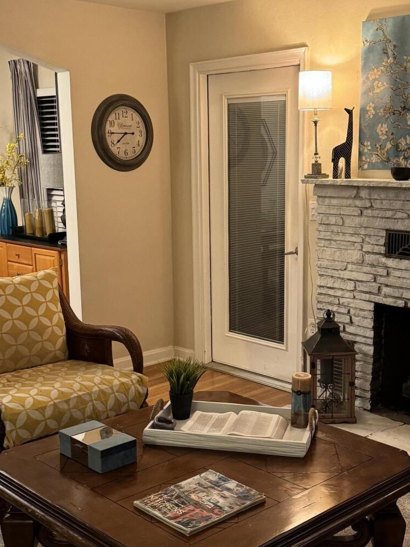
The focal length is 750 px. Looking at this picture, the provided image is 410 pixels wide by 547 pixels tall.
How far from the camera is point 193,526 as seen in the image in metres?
2.07

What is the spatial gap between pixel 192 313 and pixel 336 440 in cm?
290

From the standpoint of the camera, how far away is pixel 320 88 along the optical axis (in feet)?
13.6

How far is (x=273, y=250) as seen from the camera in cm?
489

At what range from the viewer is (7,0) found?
4.57 metres

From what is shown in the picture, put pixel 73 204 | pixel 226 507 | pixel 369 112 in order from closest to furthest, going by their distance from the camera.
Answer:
pixel 226 507 → pixel 369 112 → pixel 73 204

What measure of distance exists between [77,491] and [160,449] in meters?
0.40

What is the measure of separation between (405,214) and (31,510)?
250cm

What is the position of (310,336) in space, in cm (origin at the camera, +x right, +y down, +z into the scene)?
(63, 37, 440)

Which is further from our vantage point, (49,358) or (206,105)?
(206,105)

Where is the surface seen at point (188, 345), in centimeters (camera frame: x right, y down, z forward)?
(-12, 54, 562)

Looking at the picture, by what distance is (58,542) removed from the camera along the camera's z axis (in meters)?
2.46

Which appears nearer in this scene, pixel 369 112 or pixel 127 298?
pixel 369 112

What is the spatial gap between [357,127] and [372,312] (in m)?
1.04

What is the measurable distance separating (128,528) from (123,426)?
0.75m

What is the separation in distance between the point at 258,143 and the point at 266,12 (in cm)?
80

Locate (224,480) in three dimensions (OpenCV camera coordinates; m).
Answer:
(0.06, 0.66, 2.36)

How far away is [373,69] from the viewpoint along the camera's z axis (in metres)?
4.06

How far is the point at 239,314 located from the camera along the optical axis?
5.23m

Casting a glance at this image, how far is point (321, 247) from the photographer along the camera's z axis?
14.5 ft

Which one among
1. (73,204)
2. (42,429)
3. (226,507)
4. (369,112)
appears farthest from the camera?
(73,204)

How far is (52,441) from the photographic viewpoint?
2763 millimetres
